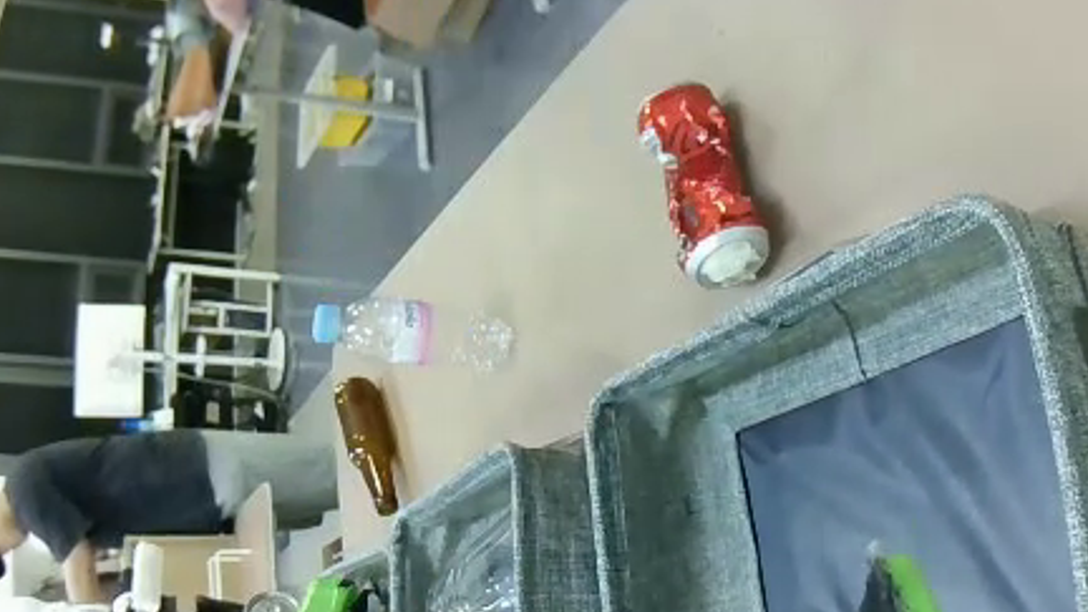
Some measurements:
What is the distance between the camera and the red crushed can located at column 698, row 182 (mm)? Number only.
522
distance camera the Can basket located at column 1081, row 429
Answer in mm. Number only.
284
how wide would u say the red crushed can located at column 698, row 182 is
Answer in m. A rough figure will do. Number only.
0.05
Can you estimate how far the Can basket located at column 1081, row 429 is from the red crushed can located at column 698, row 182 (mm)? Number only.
289
